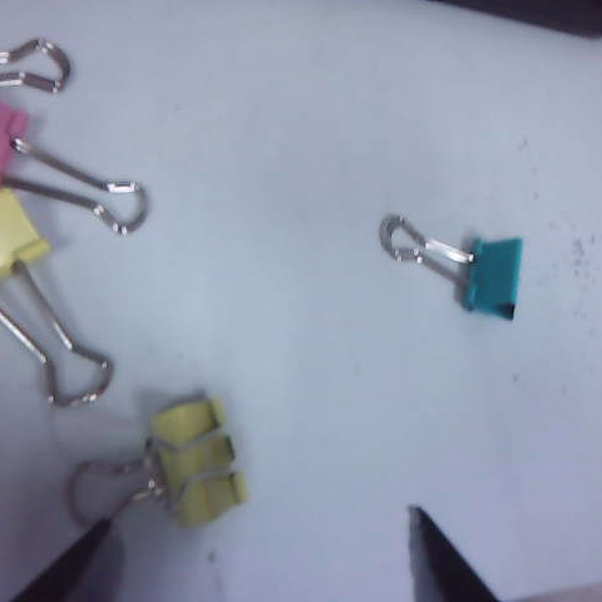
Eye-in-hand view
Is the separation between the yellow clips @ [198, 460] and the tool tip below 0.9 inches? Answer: No.
